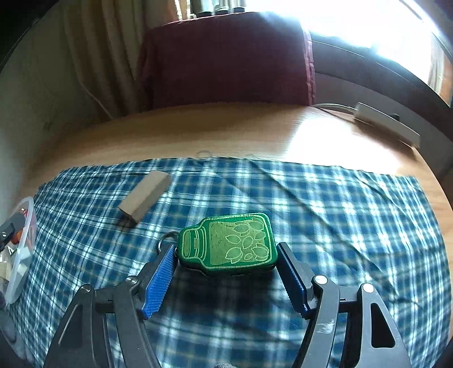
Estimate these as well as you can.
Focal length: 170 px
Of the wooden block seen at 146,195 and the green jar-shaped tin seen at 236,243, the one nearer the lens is the green jar-shaped tin.
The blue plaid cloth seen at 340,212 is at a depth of 0.138 m.
